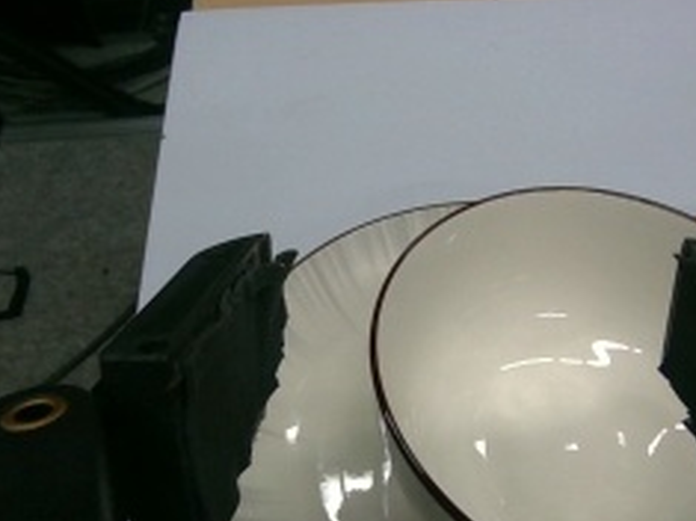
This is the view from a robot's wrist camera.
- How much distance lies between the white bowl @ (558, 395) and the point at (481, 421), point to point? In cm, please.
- 2.6cm or so.
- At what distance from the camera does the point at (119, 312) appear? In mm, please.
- The point at (119, 312) sits about 1068mm away.
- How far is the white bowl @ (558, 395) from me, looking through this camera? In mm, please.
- It's roughly 196mm from the lens.
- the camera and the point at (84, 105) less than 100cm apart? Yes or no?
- no
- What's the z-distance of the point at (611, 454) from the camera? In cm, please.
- Approximately 18.9cm.
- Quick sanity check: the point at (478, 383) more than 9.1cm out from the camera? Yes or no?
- yes
